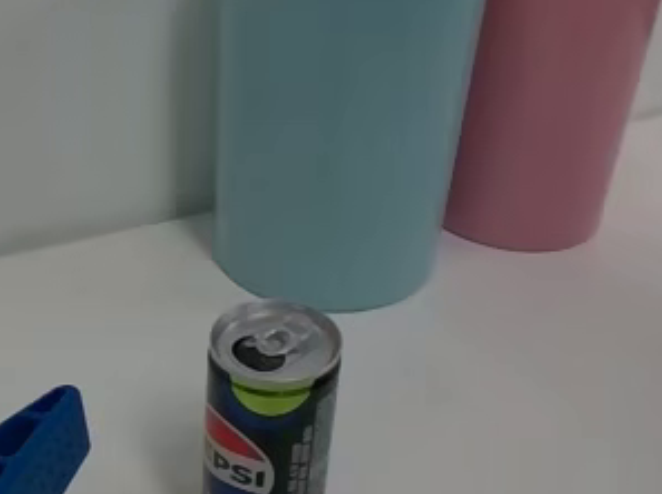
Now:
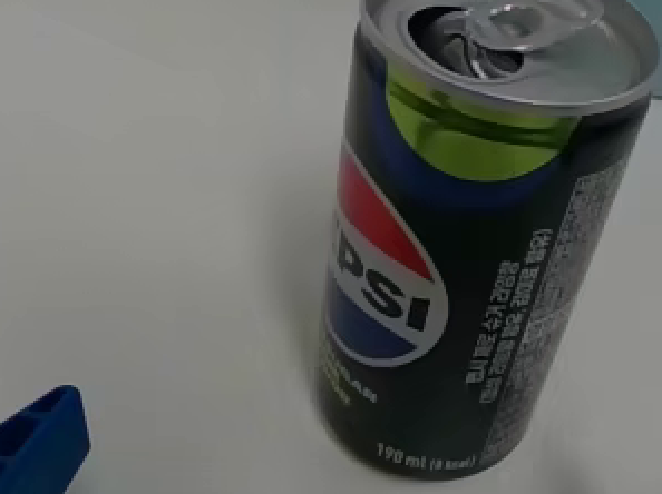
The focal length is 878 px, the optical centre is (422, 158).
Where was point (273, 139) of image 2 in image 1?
[126, 399]
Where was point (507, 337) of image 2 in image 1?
[301, 478]
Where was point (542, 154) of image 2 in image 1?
[302, 397]
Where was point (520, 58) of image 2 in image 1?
[284, 357]
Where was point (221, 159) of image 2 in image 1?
[99, 421]
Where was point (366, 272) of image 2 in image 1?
[231, 466]
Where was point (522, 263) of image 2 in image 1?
[302, 443]
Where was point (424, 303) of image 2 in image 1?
[262, 473]
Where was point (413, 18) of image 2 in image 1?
[233, 346]
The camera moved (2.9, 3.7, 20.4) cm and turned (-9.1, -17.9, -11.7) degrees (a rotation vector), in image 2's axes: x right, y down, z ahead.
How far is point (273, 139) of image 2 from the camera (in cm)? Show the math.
In image 1: (126, 399)
Lens distortion: small
With the camera's turn undone = (126, 399) rotated by (9.1, 17.9, 11.7) degrees = (388, 212)
Parallax in x = 388 - 273 = 115 px
Pixels from centre = 388 - 422 = -34 px
Depth = (focal length × move right - pixels from centre × move ahead) / parallax = (878 × 2.9 - (-34) × 20.4) / 115 = (2546.2 - (-693.6)) / 115 = 3239.8 / 115 = 28.2 cm
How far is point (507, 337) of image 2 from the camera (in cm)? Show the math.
In image 1: (301, 478)
Lens distortion: small
With the camera's turn undone = (301, 478) rotated by (9.1, 17.9, 11.7) degrees = (529, 325)
Parallax in x = 529 - 507 = 22 px
Pixels from centre = 529 - 422 = 107 px
Depth = (focal length × move right - pixels from centre × move ahead) / parallax = (878 × 2.9 - 107 × 20.4) / 22 = (2546.2 - 2182.8) / 22 = 363.4 / 22 = 16.5 cm
